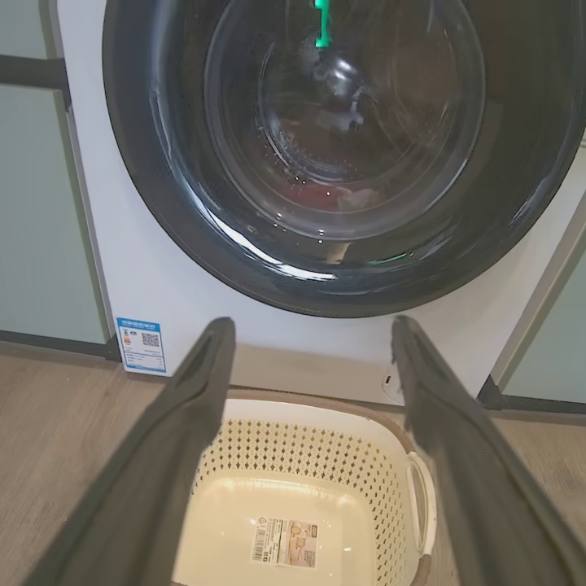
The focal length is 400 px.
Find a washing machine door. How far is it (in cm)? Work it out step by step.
Position in the image: (539, 163)
Edge pixels: (122, 159), (573, 159)
Size in the image = 573 - 122 = 451 px
Actual size ≈ 48.9 cm
Distance from the camera = focal length * actual size / size in the image = 400 * 48.9 / 451 = 43.4 cm
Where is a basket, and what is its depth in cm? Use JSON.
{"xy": [295, 447], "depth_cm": 57.3}
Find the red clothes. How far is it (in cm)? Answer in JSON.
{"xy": [319, 194], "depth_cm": 51.5}
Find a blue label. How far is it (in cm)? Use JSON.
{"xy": [141, 346], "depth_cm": 66.9}
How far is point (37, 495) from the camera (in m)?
0.542
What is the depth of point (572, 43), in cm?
37.0
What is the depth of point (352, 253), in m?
0.515
